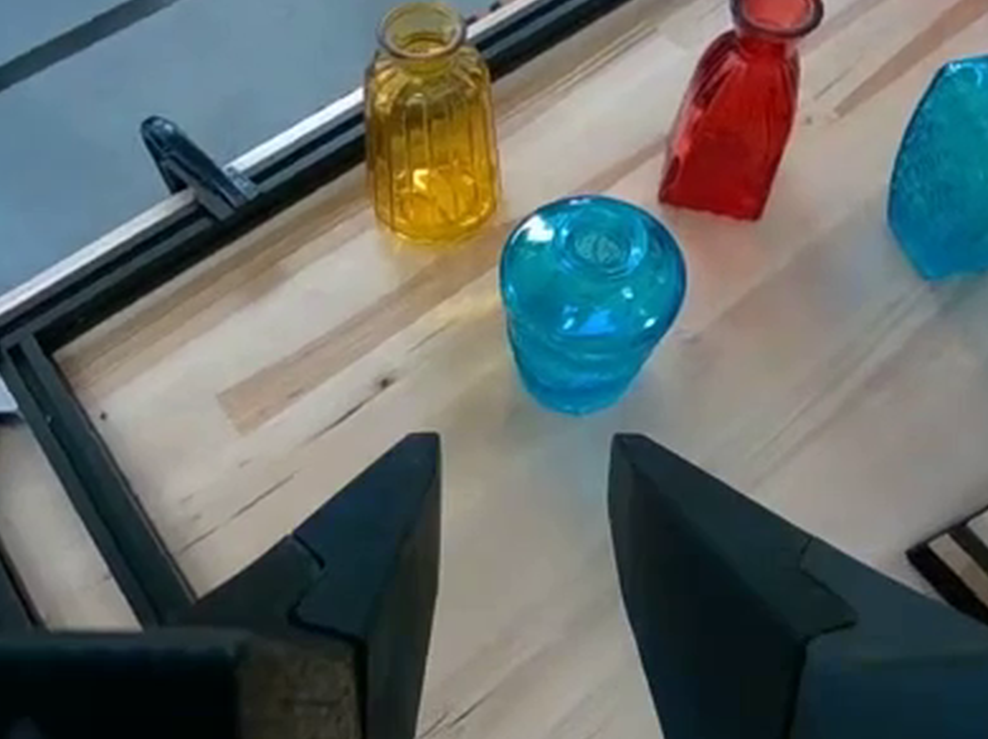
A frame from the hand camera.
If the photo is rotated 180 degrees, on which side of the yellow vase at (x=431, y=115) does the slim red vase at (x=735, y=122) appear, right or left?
left
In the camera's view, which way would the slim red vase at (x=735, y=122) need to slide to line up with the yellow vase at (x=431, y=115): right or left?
left
